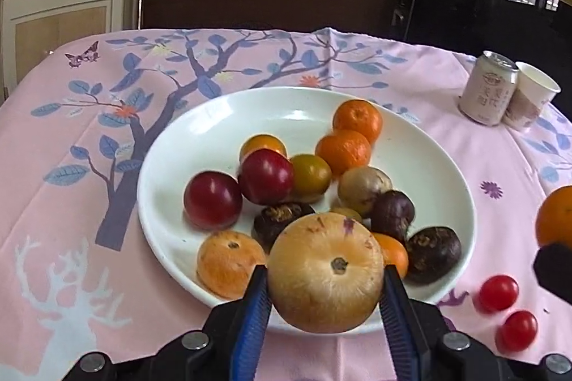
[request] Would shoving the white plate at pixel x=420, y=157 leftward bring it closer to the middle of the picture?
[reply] yes
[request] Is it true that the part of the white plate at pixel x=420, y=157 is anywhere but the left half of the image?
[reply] yes
